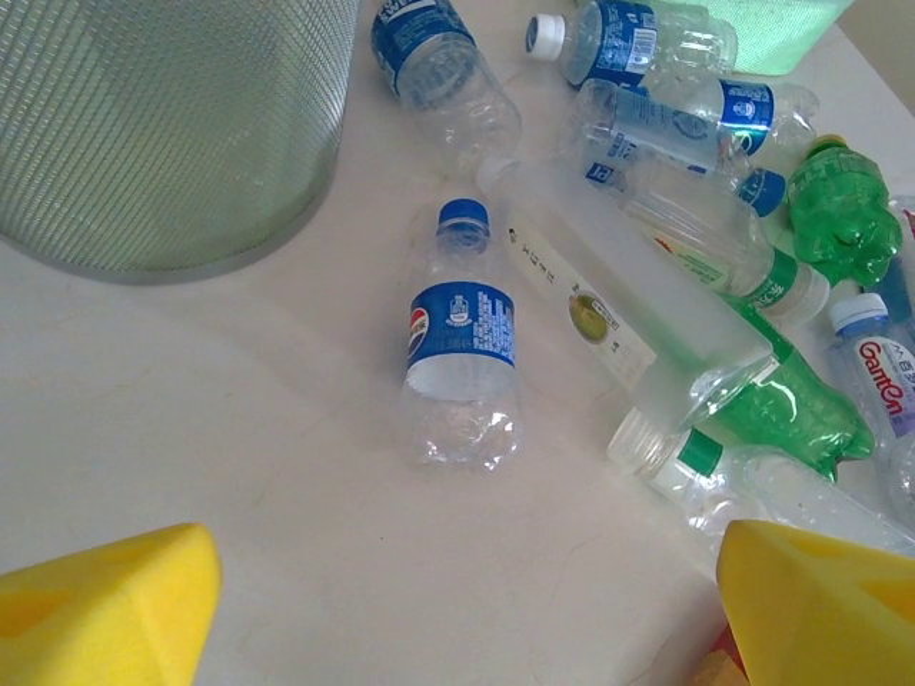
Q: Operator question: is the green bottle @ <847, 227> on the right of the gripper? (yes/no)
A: yes
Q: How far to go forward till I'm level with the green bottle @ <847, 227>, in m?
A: Around 0.304 meters forward.
